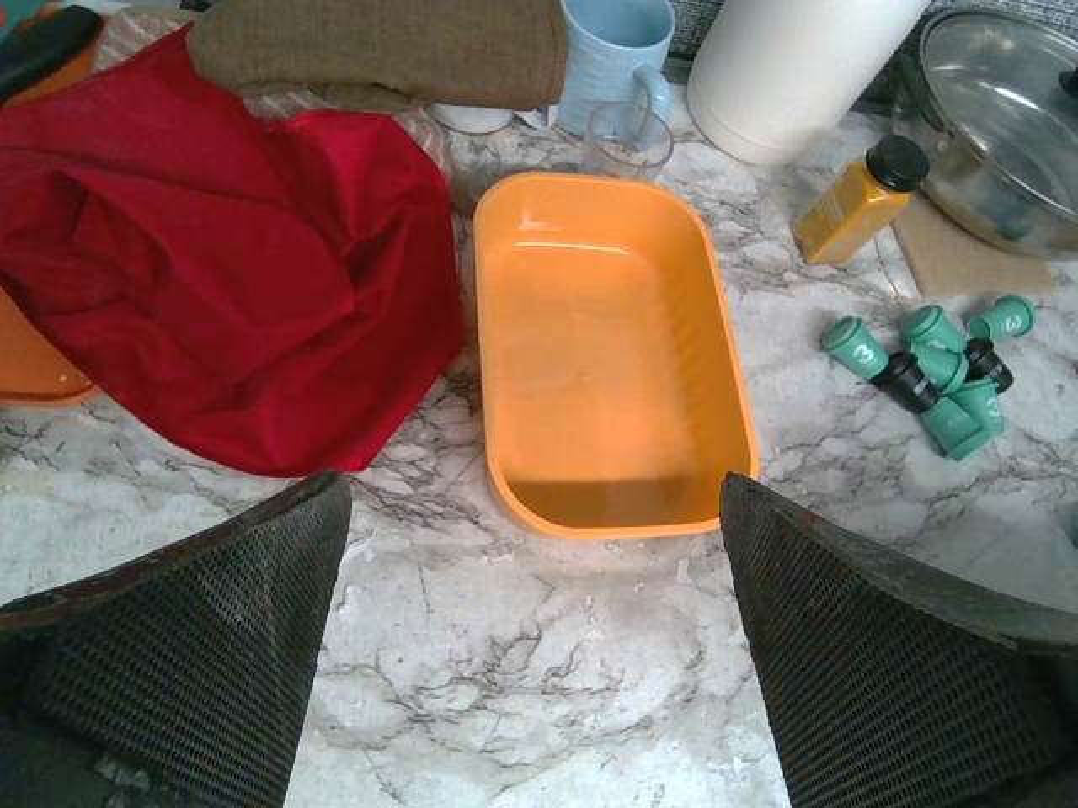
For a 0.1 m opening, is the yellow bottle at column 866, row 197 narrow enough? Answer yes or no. Yes.
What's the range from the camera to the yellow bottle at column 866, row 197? ~47.9 cm.
